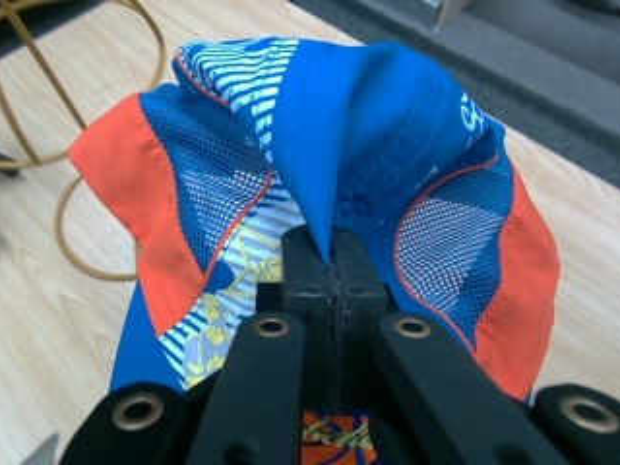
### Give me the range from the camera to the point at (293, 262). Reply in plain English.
The z-distance from the camera to the point at (293, 262) is 3.6 inches.

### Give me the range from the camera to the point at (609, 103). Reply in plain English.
The z-distance from the camera to the point at (609, 103) is 54.2 inches.

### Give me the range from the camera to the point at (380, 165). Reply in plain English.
The z-distance from the camera to the point at (380, 165) is 5.0 inches.

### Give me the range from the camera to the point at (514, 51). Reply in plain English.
The z-distance from the camera to the point at (514, 51) is 58.5 inches.

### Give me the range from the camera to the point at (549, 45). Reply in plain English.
The z-distance from the camera to the point at (549, 45) is 59.3 inches.

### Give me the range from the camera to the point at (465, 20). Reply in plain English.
The z-distance from the camera to the point at (465, 20) is 61.5 inches.

